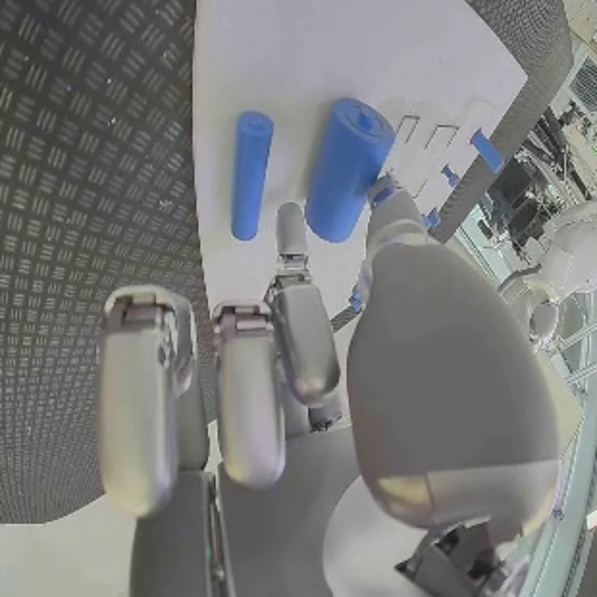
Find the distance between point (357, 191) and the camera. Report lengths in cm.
Around 12.2 centimeters
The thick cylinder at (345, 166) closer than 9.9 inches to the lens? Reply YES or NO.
YES
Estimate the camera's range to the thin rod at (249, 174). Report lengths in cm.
Around 9.9 centimeters
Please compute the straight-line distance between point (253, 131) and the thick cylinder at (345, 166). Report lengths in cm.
Around 4.8 centimeters
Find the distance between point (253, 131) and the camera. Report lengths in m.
Around 0.088 meters
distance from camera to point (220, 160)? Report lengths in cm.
Around 10.6 centimeters
